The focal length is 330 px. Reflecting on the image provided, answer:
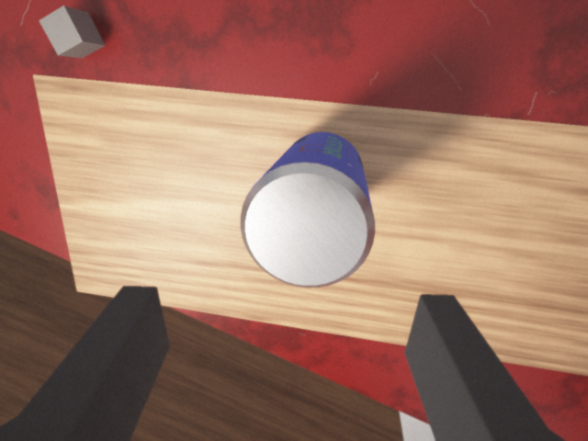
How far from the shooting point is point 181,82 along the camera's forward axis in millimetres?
258

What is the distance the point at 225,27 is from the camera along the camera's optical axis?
239 millimetres

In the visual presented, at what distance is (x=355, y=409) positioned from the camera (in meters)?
0.72

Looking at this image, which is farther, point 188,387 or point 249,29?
point 188,387

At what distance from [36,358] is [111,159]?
0.46 m

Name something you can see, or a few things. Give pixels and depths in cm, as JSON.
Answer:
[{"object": "can", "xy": [310, 213], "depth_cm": 15.2}, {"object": "cube", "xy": [72, 32], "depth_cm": 23.3}]

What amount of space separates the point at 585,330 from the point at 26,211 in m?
0.53

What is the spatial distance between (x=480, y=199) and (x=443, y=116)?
73mm

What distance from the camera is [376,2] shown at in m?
0.22

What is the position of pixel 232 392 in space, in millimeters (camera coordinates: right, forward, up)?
(-118, 636, -334)

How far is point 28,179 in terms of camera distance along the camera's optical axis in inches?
12.29

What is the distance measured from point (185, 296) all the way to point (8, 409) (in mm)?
381

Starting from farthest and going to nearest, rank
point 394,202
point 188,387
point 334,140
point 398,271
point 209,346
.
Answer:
point 209,346, point 188,387, point 398,271, point 394,202, point 334,140

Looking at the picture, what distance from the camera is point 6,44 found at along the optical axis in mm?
267

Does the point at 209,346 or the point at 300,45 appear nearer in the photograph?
the point at 300,45

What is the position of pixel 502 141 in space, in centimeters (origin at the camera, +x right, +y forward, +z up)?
(15.2, 24.0, 5.7)

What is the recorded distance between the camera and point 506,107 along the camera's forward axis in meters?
0.23

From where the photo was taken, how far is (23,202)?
0.32 meters
